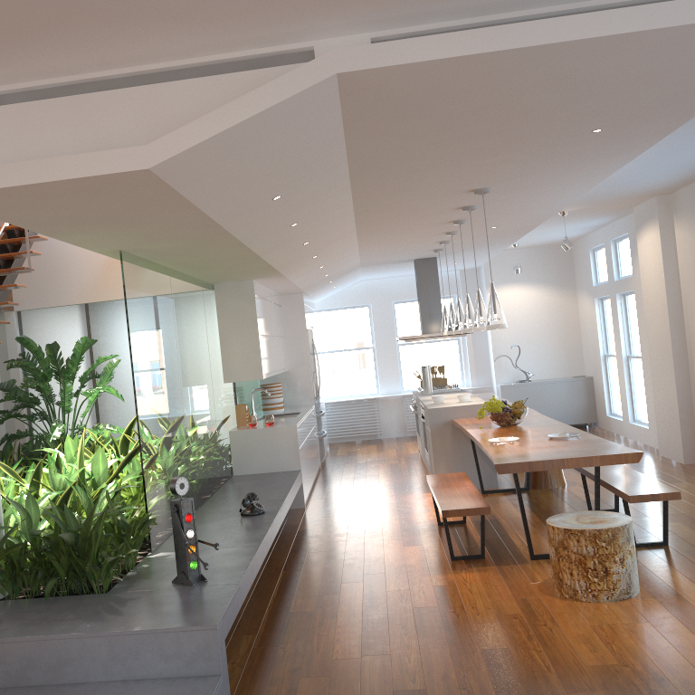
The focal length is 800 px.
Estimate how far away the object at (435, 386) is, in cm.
1068.7
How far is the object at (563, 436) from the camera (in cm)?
585.6
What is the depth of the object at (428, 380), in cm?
980.4
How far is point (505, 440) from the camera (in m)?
5.939
